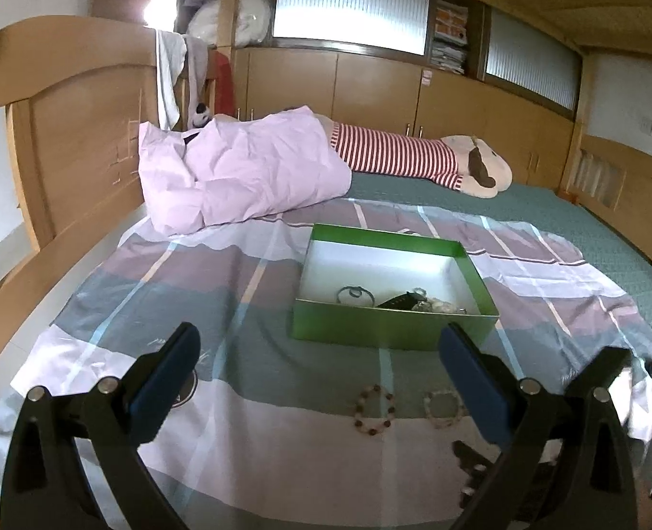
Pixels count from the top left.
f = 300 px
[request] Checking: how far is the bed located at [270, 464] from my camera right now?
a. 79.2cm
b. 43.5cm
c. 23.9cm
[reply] c. 23.9cm
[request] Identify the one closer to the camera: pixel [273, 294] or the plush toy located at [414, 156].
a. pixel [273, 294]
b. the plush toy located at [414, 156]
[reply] a. pixel [273, 294]
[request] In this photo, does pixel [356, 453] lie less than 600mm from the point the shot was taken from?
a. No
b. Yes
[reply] b. Yes
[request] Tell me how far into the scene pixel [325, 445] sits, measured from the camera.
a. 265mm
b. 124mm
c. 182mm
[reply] a. 265mm
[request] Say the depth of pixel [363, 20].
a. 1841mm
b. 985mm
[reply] b. 985mm
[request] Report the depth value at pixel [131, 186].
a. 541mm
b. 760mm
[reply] a. 541mm
